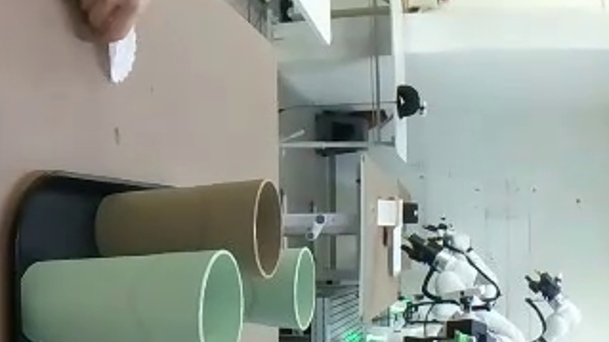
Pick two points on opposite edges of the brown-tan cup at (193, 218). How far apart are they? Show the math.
True size ≈ 16.2 cm
Edge pixels: (99, 205), (281, 231)
Size in pixels = √((281 − 99)² + (231 − 205)²) = 184 px
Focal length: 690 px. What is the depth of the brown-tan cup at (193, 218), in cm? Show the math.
Depth = focal length × true size / size in pixels = 690 × 16.2 / 184 = 60.8 cm
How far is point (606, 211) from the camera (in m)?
4.487
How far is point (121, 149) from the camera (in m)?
0.636
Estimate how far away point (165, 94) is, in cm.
71.2
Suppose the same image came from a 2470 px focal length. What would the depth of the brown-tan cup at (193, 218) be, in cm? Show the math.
Depth = focal length × true size / size in pixels = 2470 × 16.2 / 184 = 217.5 cm
